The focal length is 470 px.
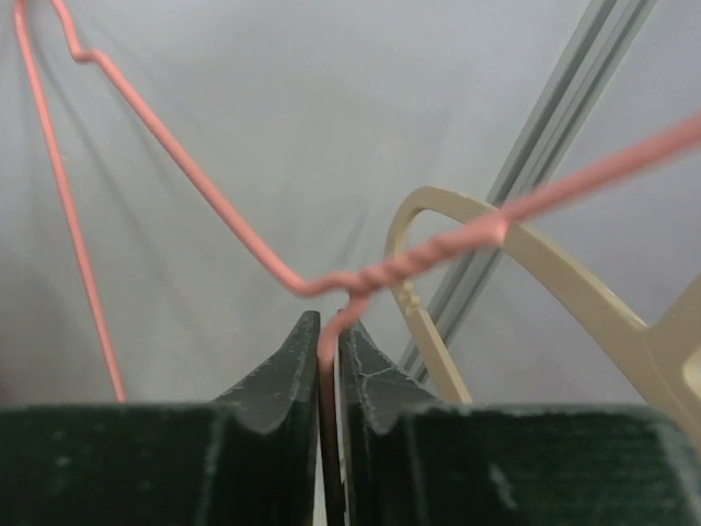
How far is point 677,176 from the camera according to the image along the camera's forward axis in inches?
13.60

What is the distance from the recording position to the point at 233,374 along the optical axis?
17.92 inches

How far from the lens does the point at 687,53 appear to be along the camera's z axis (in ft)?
1.081

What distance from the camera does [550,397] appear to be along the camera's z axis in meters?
0.434

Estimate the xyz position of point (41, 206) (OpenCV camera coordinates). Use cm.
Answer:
(-18.7, -3.4, 27.7)

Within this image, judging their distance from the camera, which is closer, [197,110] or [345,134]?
[197,110]

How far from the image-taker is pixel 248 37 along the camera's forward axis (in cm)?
27.3

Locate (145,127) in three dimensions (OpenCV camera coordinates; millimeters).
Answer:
(-123, -81, 278)

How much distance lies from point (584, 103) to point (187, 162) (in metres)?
0.306

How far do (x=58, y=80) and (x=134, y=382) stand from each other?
0.848 feet

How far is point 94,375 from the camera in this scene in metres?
0.377

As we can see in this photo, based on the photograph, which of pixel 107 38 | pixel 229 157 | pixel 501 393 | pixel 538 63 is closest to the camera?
pixel 107 38

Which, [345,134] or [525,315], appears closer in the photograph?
[345,134]

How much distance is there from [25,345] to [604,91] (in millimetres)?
474

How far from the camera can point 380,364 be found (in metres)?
0.098

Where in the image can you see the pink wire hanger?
(431, 250)

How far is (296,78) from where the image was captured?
0.987 feet

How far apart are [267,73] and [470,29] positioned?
0.148 meters
